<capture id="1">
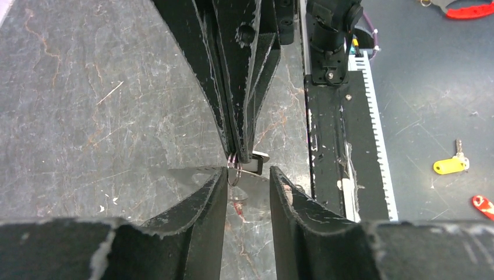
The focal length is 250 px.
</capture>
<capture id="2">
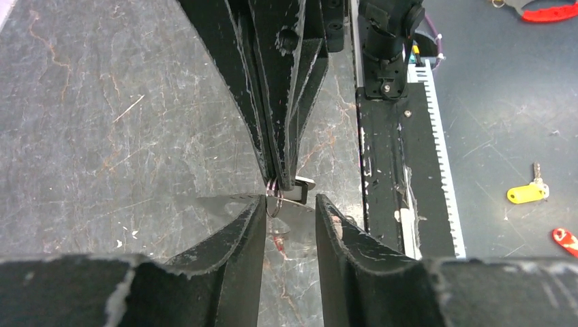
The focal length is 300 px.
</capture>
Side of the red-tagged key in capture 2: right.
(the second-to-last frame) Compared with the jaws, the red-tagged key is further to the right in the image.
